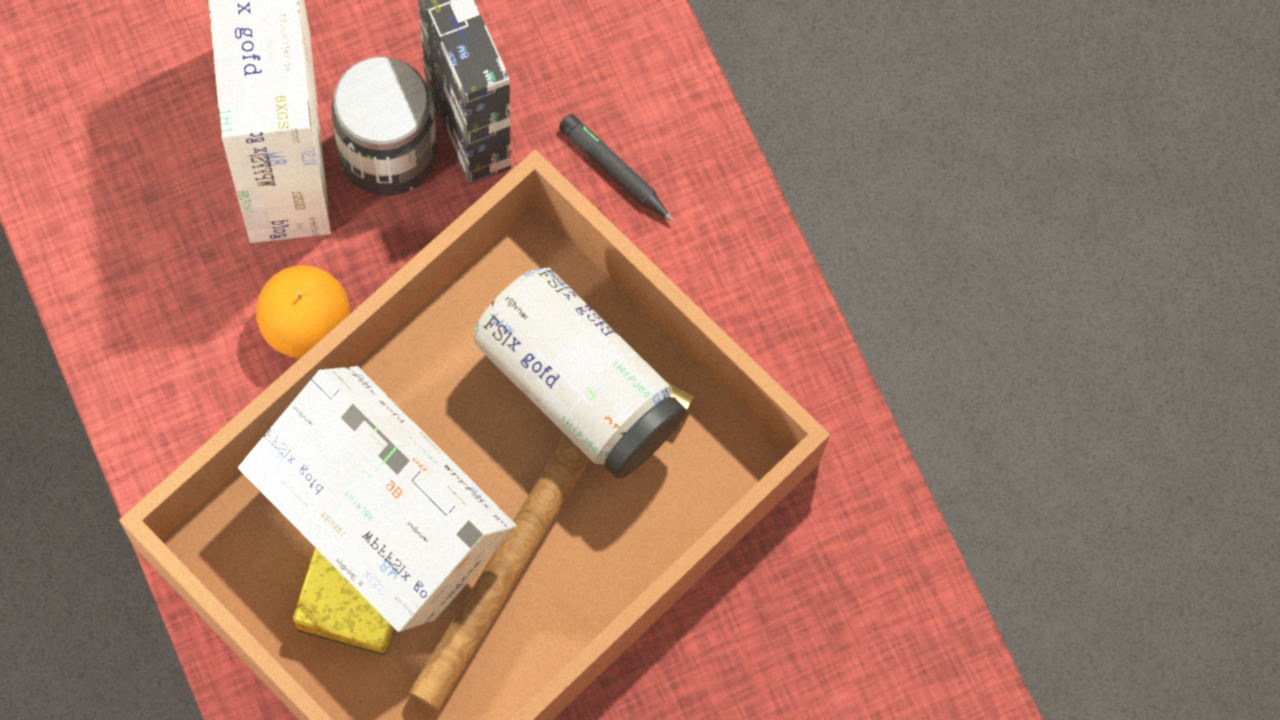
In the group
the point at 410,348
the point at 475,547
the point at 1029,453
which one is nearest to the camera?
the point at 475,547

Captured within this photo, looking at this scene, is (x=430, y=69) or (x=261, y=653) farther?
(x=430, y=69)

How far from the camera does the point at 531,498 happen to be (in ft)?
6.626

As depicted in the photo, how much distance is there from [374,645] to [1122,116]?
1.160 meters

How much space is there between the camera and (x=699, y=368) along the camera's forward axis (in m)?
2.078

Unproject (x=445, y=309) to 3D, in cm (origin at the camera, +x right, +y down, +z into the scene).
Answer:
(-14.4, -3.7, 208.4)

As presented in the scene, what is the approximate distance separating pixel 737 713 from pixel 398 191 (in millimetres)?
462

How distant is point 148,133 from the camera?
6.959 ft

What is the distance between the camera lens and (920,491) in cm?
205.9

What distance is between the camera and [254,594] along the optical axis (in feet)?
6.604

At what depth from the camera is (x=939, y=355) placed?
2730 mm

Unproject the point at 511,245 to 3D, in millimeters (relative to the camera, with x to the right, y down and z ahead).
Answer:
(-96, -85, 2102)

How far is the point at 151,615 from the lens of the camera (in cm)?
262.2

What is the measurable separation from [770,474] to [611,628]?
0.157 metres

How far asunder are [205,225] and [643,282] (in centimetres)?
33.5

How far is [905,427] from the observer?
2706mm

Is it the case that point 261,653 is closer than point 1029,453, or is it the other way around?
point 261,653

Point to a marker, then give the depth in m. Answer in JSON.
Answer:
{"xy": [612, 165], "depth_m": 2.111}
